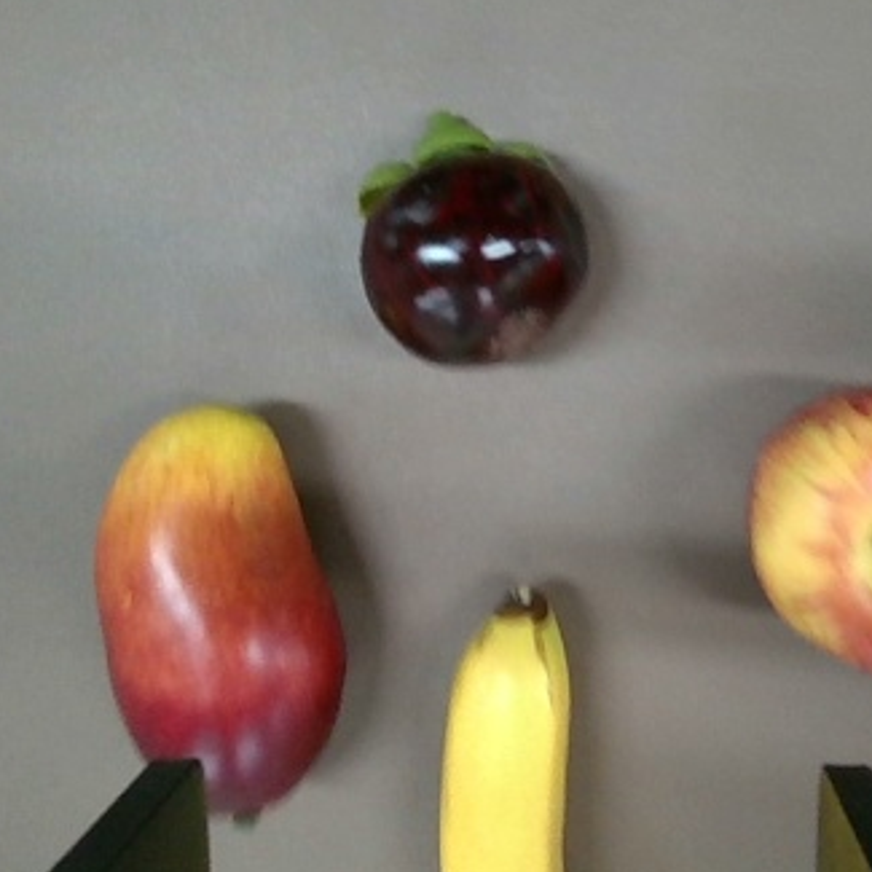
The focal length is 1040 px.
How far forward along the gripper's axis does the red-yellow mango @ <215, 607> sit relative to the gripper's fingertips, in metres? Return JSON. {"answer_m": 0.12}
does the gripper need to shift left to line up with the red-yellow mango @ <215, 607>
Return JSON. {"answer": true}
